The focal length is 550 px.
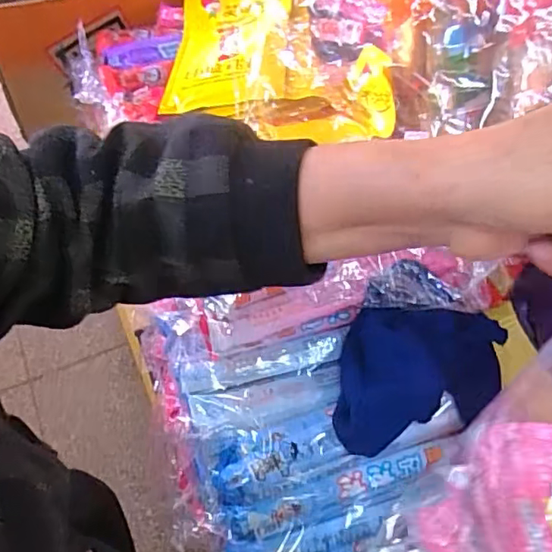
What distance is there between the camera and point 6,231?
279 mm

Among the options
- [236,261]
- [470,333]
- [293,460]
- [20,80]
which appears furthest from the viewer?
[20,80]

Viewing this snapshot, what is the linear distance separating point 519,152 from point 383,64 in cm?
37.2

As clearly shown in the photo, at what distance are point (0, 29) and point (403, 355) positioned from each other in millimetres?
649

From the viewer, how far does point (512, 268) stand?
637 millimetres

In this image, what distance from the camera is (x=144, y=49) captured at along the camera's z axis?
724 mm

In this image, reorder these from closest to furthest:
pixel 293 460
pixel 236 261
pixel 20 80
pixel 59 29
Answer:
pixel 236 261, pixel 293 460, pixel 59 29, pixel 20 80

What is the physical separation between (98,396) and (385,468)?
1189 millimetres

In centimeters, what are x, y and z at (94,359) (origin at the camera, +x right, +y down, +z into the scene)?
(-51.7, 23.6, 155.6)

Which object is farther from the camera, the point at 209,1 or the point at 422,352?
the point at 209,1

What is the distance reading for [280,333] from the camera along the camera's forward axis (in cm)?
52.3

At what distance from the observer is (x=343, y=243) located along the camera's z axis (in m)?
0.277

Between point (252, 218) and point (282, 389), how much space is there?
0.266 m

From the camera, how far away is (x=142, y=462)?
4.712 feet

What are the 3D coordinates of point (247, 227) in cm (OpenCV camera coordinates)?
(-1.5, -2.6, 28.6)

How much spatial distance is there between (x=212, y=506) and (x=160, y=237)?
0.902ft

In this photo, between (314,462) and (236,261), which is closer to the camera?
(236,261)

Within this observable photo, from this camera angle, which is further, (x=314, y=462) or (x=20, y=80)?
(x=20, y=80)

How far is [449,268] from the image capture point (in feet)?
1.836

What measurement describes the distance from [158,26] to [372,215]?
61.5 cm

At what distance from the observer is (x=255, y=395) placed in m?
0.508

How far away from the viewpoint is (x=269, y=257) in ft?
0.983

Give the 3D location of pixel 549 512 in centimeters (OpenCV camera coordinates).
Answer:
(14.3, 12.4, 28.9)
